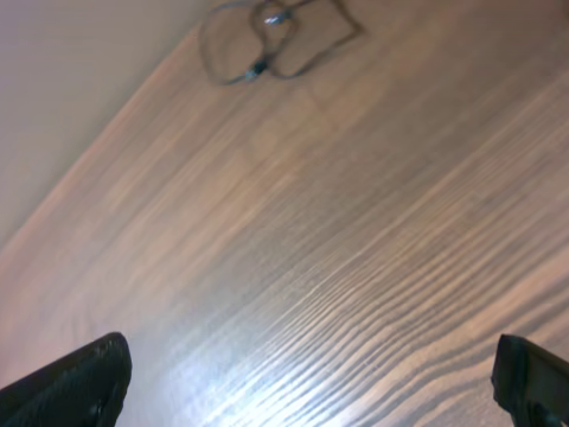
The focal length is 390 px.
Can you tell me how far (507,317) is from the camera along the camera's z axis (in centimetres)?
28.0

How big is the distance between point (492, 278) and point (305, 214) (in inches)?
7.63

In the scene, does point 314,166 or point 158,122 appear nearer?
point 314,166

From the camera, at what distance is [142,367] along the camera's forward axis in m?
0.484

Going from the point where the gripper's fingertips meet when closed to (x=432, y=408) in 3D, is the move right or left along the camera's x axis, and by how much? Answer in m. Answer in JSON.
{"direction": "right", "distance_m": 0.108}

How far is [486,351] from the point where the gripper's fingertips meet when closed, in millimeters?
249

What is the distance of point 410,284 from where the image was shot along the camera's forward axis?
329mm

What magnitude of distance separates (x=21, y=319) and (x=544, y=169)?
782mm

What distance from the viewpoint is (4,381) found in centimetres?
65.0

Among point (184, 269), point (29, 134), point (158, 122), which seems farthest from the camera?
point (29, 134)

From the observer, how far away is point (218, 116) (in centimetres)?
54.3

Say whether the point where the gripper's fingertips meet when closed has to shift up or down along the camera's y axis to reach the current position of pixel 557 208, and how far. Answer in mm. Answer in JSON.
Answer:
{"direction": "up", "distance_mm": 39}

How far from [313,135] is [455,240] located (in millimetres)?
199

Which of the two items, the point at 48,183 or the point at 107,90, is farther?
the point at 48,183

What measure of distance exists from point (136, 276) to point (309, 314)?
278mm

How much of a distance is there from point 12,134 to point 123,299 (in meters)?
0.359

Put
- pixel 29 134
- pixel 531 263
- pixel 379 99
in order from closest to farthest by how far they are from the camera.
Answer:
pixel 531 263 < pixel 379 99 < pixel 29 134

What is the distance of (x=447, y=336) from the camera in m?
0.301

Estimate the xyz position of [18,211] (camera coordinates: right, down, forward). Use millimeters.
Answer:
(-503, -4, 772)

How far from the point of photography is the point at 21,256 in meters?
0.742

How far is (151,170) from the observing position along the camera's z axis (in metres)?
0.596

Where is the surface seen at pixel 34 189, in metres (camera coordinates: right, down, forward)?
(-0.463, -0.046, 0.756)

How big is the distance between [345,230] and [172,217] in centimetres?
26.3

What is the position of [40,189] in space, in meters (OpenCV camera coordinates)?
(-0.455, -0.046, 0.759)

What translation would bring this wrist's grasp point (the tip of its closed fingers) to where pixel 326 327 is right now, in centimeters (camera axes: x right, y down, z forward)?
(3.2, 7.4, 26.8)

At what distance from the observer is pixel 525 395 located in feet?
0.260

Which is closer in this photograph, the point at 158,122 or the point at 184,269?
the point at 184,269
